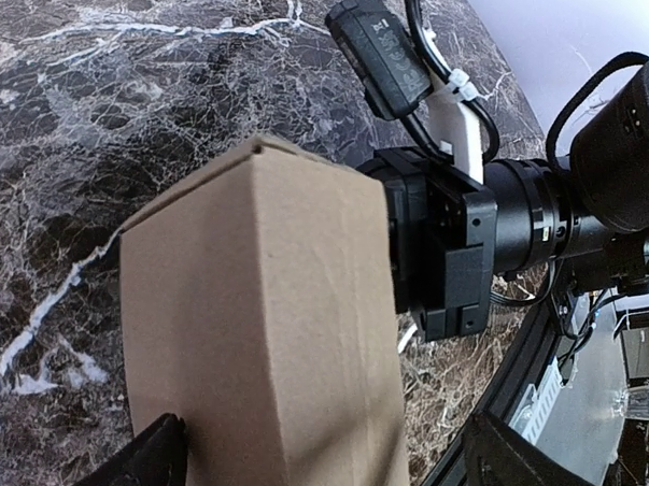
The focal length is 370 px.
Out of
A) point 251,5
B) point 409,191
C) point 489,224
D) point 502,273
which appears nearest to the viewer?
point 489,224

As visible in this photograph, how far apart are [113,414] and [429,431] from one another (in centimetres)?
20.2

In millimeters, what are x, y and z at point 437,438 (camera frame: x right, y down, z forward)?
(82, 141, 233)

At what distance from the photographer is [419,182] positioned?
14.6 cm

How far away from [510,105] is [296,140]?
36.5cm

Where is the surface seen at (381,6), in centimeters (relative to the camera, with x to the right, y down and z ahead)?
(2.3, -9.3, 12.5)

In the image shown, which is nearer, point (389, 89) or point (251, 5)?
point (389, 89)

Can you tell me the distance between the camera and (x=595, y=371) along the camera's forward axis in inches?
17.76

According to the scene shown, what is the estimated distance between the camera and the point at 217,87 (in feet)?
0.634

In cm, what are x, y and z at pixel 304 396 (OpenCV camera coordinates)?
(-0.4, 3.4, 7.7)

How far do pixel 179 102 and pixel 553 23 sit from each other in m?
0.594

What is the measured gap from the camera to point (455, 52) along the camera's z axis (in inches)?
14.71

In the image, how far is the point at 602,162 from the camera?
0.380 ft

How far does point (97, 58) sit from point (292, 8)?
152 millimetres

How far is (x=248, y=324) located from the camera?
7.8cm

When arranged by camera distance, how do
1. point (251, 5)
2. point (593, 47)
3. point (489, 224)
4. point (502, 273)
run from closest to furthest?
point (489, 224) → point (502, 273) → point (251, 5) → point (593, 47)

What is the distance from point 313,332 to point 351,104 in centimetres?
20.7

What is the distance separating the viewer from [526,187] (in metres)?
0.152

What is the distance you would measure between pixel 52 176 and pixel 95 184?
0.072 feet

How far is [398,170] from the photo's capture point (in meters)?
0.156

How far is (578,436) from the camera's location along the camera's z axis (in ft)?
1.269

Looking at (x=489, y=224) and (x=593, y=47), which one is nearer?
(x=489, y=224)
